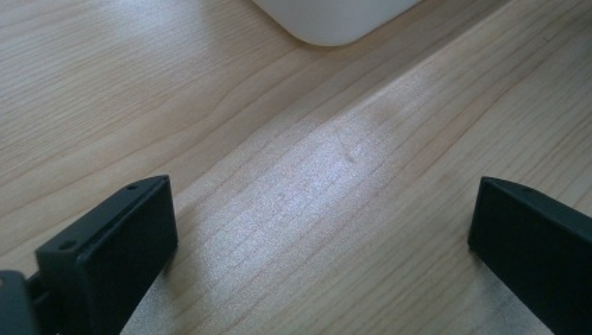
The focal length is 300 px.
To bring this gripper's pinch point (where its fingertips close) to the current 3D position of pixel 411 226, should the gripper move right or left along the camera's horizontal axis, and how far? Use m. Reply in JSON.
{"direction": "right", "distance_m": 0.027}

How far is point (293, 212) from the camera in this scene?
3.91 inches

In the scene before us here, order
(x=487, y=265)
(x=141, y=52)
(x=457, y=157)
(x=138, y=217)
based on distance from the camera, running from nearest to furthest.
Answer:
1. (x=138, y=217)
2. (x=487, y=265)
3. (x=457, y=157)
4. (x=141, y=52)

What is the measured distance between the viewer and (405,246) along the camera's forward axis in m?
0.095

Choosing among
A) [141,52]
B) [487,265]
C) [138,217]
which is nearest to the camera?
[138,217]

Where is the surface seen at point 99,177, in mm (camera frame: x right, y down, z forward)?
(-68, 4, 105)

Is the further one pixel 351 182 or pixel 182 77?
pixel 182 77

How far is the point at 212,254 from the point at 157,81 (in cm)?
7.6

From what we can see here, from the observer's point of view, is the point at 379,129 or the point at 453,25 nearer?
the point at 379,129

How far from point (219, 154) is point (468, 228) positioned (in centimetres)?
8.8

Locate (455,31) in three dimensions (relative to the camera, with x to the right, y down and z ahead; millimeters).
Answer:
(74, -62, 137)

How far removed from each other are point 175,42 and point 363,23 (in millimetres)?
82

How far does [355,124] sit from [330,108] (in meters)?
0.012

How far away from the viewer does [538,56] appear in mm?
130

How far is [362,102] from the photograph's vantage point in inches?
4.70

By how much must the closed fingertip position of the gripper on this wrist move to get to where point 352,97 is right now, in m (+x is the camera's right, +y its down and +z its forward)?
(0.012, -0.035, 0.008)

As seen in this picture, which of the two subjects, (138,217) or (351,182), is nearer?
(138,217)

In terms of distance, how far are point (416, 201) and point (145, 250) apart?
0.269ft

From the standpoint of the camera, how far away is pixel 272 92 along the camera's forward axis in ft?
0.398

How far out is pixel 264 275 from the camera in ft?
0.297

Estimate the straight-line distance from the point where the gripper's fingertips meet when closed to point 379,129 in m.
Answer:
0.030

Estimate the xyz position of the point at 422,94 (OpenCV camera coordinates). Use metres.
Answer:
(0.051, -0.029, 0.121)

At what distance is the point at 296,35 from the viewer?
129mm

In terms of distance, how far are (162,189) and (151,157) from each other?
0.124ft

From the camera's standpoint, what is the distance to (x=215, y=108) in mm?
118

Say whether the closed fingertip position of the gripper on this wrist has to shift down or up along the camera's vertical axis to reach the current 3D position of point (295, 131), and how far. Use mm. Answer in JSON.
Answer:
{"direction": "up", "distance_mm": 20}

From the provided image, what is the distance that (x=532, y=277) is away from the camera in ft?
0.208
